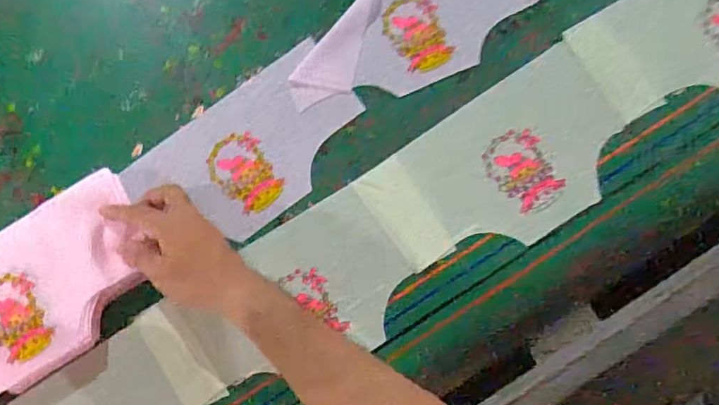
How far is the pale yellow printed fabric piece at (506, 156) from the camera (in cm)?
55.0
